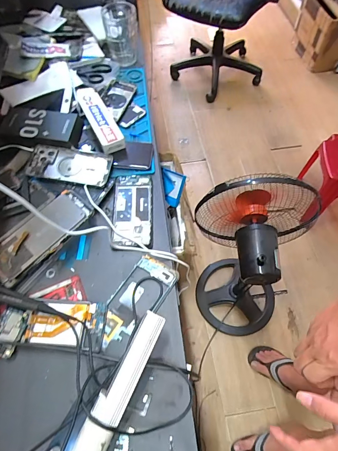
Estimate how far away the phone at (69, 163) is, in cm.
57.3
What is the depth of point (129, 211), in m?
0.538
